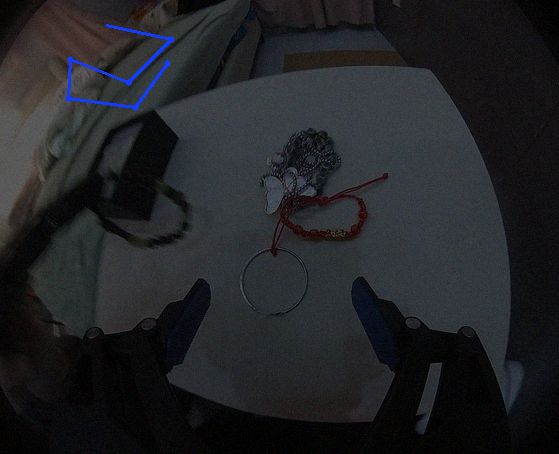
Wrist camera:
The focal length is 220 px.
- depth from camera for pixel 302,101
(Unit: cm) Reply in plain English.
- 21.1 cm or so.
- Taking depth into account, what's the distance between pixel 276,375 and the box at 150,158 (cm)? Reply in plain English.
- The distance is about 24.3 cm.
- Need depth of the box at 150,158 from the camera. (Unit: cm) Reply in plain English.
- That's 20.1 cm.
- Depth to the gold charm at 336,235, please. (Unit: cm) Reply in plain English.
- 15.2 cm.
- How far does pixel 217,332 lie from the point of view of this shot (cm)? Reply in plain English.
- Maybe 15.1 cm.
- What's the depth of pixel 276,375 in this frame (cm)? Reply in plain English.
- Depth: 12.9 cm.
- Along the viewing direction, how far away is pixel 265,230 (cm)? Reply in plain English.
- It's 17.1 cm away.
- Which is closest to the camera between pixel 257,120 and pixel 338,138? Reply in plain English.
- Pixel 338,138 is in front.
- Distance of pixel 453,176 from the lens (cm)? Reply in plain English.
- Around 14.0 cm.
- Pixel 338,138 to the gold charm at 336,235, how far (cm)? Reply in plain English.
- About 9.4 cm, straight-line.
